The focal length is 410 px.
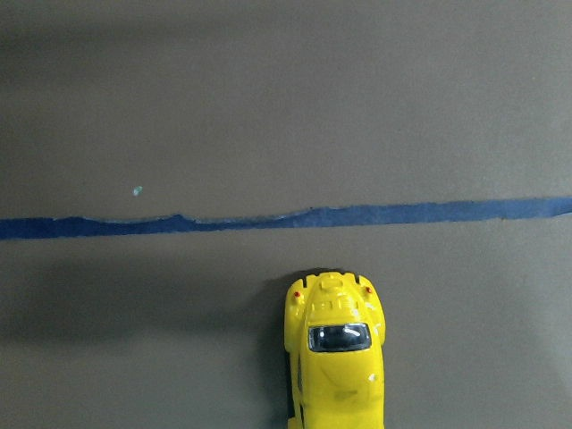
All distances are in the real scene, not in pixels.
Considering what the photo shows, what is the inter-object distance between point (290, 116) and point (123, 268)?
104 millimetres

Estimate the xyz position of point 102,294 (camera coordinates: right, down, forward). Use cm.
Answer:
(-8.7, 3.8, 19.5)

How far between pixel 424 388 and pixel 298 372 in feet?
0.25

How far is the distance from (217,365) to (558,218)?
178mm

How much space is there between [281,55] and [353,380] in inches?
5.46

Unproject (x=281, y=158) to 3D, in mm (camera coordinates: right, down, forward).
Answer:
(-3, -25, 187)

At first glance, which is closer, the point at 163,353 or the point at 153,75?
the point at 153,75

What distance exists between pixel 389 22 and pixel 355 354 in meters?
0.14

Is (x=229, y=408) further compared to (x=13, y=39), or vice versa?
(x=229, y=408)

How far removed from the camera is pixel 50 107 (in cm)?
18.0

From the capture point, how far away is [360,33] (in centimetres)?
17.9

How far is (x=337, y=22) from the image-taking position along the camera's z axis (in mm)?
178

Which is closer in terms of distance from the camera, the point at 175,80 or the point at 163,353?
the point at 175,80

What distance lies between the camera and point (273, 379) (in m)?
0.20

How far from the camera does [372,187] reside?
0.624ft

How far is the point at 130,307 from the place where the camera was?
0.20 meters

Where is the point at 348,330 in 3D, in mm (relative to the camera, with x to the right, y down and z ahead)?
(25, 47, 167)

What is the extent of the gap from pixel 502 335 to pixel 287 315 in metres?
0.11

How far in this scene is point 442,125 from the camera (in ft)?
0.61

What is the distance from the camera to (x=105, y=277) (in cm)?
19.3

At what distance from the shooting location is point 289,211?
19.1 centimetres
